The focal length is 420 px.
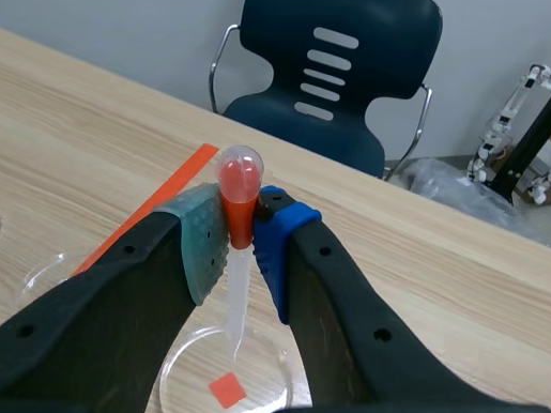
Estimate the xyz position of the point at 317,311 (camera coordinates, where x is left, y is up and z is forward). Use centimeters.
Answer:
(-0.7, -1.9, 7.5)

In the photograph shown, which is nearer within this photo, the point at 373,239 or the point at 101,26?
the point at 373,239

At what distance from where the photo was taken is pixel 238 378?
0.308m

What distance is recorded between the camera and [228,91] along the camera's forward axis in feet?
3.974

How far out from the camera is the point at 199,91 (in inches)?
48.54

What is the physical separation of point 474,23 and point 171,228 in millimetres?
1582

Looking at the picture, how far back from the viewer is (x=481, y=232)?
0.478m

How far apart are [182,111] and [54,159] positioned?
164 millimetres

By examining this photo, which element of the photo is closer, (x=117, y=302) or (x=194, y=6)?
(x=117, y=302)

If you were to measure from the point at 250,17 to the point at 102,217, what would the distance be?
706 mm

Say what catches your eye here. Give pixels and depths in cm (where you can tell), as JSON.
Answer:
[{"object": "clear dish", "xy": [171, 371]}, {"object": "dropper", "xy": [239, 172], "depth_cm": 10.8}]

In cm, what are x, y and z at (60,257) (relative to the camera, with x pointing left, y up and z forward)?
(17.8, -4.2, 34.7)

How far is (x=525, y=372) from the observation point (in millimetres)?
362

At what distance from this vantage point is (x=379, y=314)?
0.063 metres

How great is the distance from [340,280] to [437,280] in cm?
37.9

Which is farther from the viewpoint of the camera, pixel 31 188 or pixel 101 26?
pixel 101 26

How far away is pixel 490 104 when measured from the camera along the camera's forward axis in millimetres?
1623

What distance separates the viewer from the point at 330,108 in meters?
1.089
